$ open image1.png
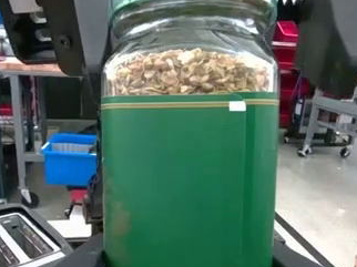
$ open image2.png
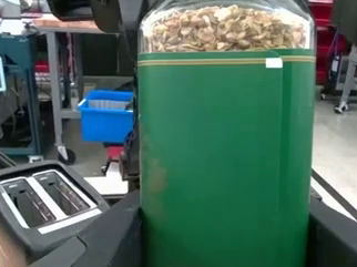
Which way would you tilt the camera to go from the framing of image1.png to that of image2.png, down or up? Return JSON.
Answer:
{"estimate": "down"}
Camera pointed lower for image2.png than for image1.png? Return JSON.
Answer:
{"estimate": "yes"}
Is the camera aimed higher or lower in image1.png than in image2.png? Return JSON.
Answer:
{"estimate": "higher"}
